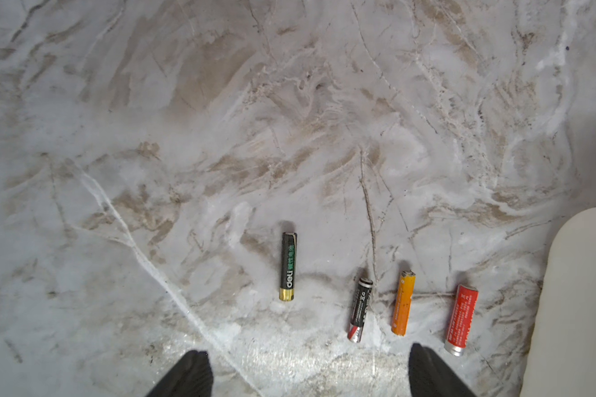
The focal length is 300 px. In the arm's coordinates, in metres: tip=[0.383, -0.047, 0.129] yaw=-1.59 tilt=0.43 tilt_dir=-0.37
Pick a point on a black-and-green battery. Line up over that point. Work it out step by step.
Black-and-green battery: at (290, 238)
Spot straight below the gripper: (284, 261)
Gap right in the picture ≈ 0.004 m
Gap up in the picture ≈ 0.014 m
Picture right, in the arm's axes = (cos(yaw), sin(yaw)) = (cos(-1.59), sin(-1.59)) = (-0.019, -1.000)
Picture up, in the arm's axes = (-sin(yaw), cos(yaw)) = (1.000, -0.019)
Move = gap right · picture right + gap up · picture up = 0.004 · (-0.019, -1.000) + 0.014 · (1.000, -0.019) = (0.014, -0.004) m
Goal = tip + move = (0.383, -0.047) + (0.014, -0.004) = (0.397, -0.051) m
Distance to move = √(0.014² + (-0.004)²) = 0.015 m
Lined up already (within 0.02 m)? 0.015 < 0.02, so yes
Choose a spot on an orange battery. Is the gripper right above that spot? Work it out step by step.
Orange battery: at (407, 277)
Spot straight below the gripper: (284, 261)
Gap right in the picture ≈ 0.088 m
Gap up in the picture ≈ -0.015 m
Picture right, in the arm's axes = (cos(yaw), sin(yaw)) = (cos(-1.59), sin(-1.59)) = (-0.019, -1.000)
Picture up, in the arm's axes = (-sin(yaw), cos(yaw)) = (1.000, -0.019)
Move = gap right · picture right + gap up · picture up = 0.088 · (-0.019, -1.000) + (-0.015) · (1.000, -0.019) = (-0.017, -0.088) m
Goal = tip + move = (0.383, -0.047) + (-0.017, -0.088) = (0.366, -0.135) m
Distance to move = √((-0.017)² + (-0.088)²) = 0.090 m
Lined up (within 0.02 m)? 0.090 ≥ 0.02, so no
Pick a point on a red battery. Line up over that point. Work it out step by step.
Red battery: at (467, 294)
Spot straight below the gripper: (284, 261)
Gap right in the picture ≈ 0.135 m
Gap up in the picture ≈ -0.029 m
Picture right, in the arm's axes = (cos(yaw), sin(yaw)) = (cos(-1.59), sin(-1.59)) = (-0.019, -1.000)
Picture up, in the arm's axes = (-sin(yaw), cos(yaw)) = (1.000, -0.019)
Move = gap right · picture right + gap up · picture up = 0.135 · (-0.019, -1.000) + (-0.029) · (1.000, -0.019) = (-0.032, -0.134) m
Goal = tip + move = (0.383, -0.047) + (-0.032, -0.134) = (0.351, -0.181) m
Distance to move = √((-0.032)² + (-0.134)²) = 0.138 m
Lined up already (within 0.02 m)? 0.138 ≥ 0.02, so no
